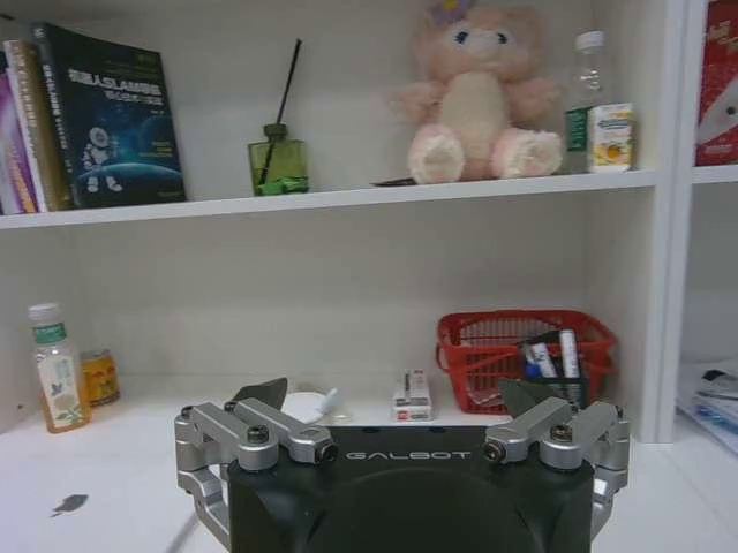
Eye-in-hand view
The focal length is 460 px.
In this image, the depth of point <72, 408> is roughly 763 millimetres.
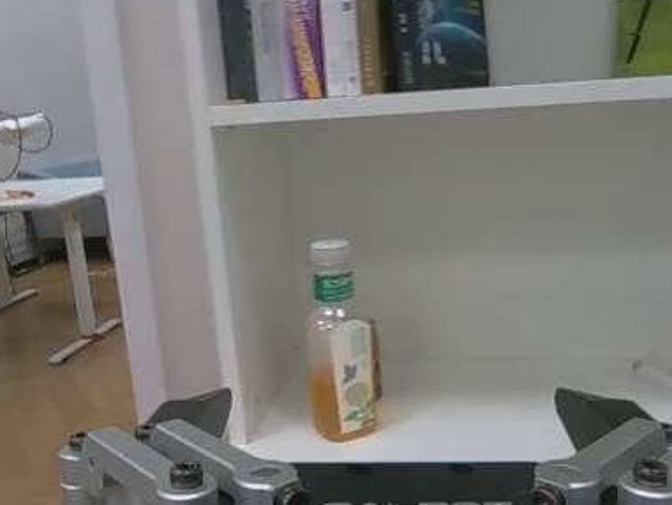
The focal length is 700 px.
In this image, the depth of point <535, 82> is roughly 770 millimetres.
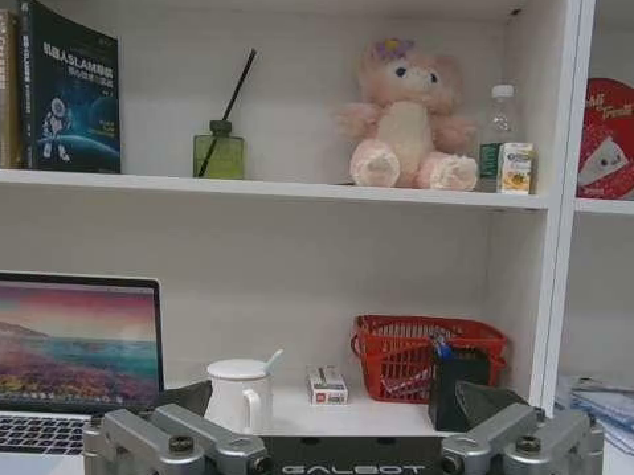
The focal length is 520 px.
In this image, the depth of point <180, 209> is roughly 787 millimetres.
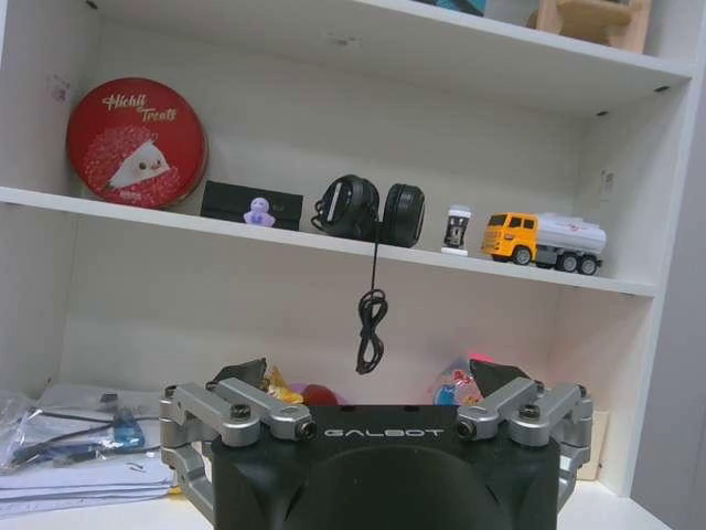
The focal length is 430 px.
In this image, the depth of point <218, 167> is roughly 811 millimetres.
